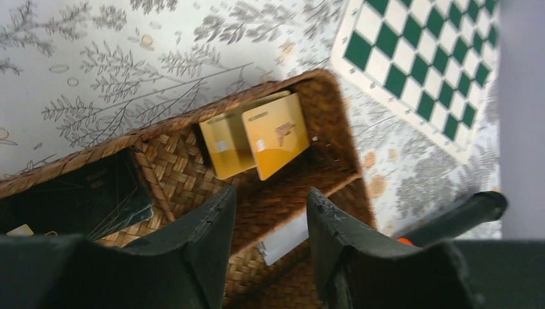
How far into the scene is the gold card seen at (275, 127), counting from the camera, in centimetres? 23.0 centimeters
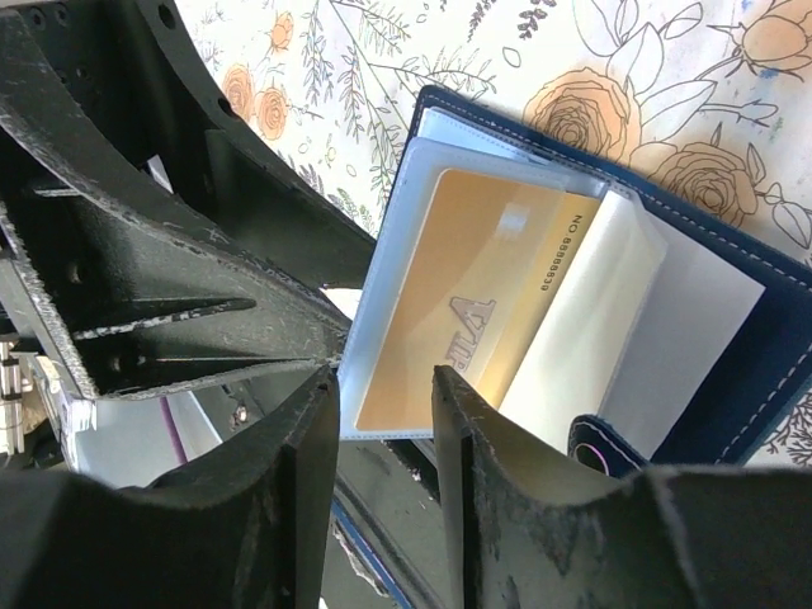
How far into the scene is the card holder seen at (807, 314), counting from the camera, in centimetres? 12.1 centimeters
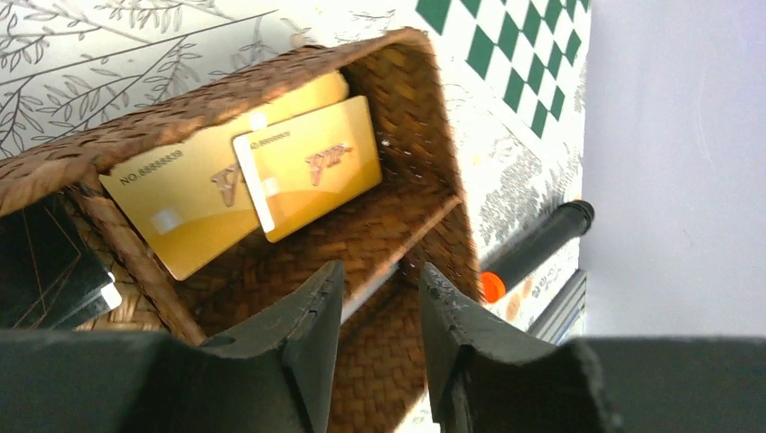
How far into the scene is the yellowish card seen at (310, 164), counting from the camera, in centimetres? 20.3 centimeters
